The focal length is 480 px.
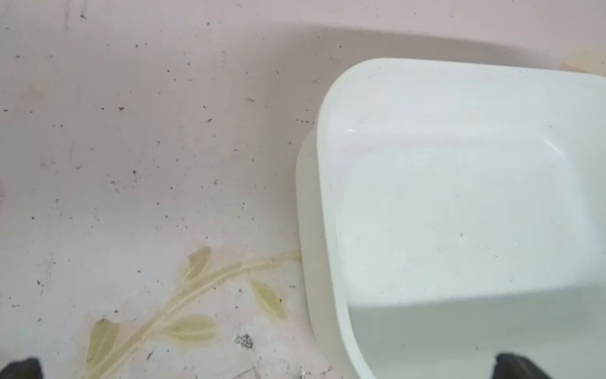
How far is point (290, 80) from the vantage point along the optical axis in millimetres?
305

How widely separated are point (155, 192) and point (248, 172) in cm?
5.4

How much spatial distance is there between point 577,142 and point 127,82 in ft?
1.031

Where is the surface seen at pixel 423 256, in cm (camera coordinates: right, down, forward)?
(7.3, 3.5, 30.8)

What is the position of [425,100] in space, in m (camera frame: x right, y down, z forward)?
(0.074, -0.053, 0.298)

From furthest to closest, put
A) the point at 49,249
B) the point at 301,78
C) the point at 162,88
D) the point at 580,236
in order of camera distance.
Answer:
the point at 580,236 → the point at 301,78 → the point at 162,88 → the point at 49,249

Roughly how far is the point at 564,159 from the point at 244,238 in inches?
9.91

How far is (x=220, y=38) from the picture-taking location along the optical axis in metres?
0.293

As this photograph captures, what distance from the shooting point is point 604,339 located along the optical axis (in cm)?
33.7

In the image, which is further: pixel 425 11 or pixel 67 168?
pixel 425 11

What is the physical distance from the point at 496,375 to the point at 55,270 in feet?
0.671

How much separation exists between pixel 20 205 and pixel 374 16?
0.844ft

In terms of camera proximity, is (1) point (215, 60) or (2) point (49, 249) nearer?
(2) point (49, 249)

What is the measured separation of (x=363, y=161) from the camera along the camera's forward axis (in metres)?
0.308

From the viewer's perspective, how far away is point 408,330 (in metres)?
0.293

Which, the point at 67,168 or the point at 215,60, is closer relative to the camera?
the point at 67,168

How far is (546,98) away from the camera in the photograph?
32.2 cm

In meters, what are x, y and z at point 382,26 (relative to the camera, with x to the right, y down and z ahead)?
(0.058, -0.114, 0.344)

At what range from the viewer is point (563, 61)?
40.5 centimetres

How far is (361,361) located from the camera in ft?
0.689

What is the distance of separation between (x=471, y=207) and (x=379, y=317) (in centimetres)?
9.8

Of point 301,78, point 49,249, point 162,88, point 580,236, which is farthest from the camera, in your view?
point 580,236

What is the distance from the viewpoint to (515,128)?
35.8 cm
